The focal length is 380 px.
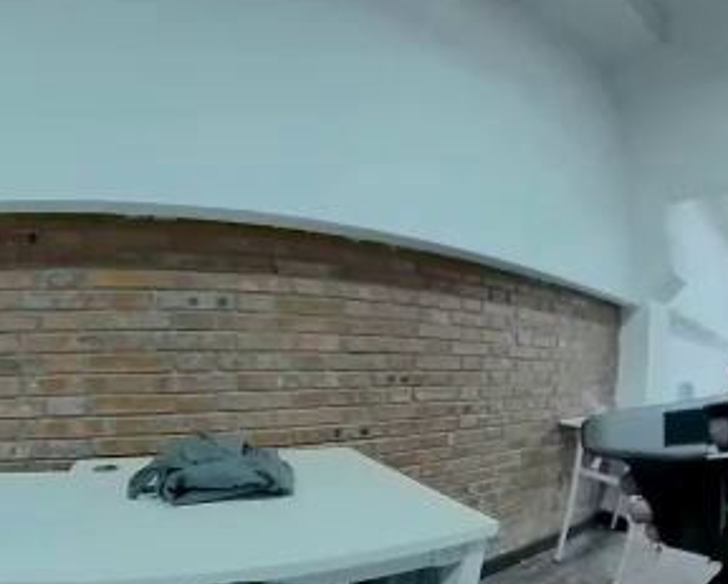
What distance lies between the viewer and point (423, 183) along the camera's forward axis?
1.37 metres

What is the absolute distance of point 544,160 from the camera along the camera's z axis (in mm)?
1860

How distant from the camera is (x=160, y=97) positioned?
0.92m

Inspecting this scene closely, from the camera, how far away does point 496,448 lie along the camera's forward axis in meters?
1.64

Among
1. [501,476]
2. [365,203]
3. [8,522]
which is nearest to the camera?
[8,522]

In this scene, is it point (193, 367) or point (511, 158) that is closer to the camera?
point (193, 367)

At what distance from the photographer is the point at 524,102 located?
72.89 inches

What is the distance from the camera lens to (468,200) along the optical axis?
1.49 meters

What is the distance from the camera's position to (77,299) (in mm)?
832

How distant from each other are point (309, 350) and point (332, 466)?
401 mm

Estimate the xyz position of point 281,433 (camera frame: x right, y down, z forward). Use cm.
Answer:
(-23.9, 42.9, 109.3)

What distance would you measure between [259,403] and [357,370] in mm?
363

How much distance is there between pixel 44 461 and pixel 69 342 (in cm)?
34.1

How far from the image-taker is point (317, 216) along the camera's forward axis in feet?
3.68

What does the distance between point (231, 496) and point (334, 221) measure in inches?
32.06

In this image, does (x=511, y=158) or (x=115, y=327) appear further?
(x=511, y=158)

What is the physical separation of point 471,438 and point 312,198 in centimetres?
113.2

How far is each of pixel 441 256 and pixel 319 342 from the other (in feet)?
2.06

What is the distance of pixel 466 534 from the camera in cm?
57.5

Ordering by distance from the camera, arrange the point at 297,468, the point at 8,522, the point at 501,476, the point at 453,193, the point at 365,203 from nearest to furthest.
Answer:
the point at 8,522 < the point at 297,468 < the point at 365,203 < the point at 453,193 < the point at 501,476

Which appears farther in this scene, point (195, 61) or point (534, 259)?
point (534, 259)

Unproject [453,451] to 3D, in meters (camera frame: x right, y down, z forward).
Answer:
(0.386, 0.616, 1.483)

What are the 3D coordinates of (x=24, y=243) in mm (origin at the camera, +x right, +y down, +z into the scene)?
(-869, -190, 777)
